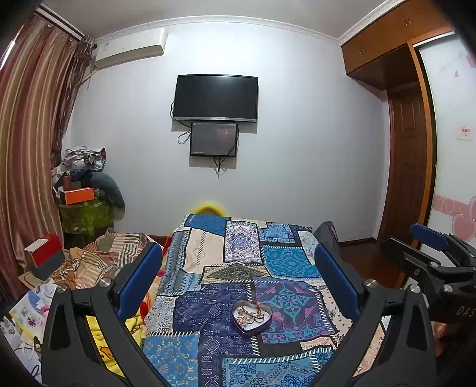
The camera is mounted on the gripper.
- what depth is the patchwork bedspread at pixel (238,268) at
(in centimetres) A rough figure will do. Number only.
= 62
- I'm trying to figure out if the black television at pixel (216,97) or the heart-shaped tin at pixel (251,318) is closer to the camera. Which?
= heart-shaped tin
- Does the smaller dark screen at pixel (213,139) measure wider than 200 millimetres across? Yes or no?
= yes
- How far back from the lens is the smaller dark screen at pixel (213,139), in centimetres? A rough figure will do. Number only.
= 147
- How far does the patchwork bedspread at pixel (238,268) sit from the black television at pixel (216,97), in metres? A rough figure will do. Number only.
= 1.34
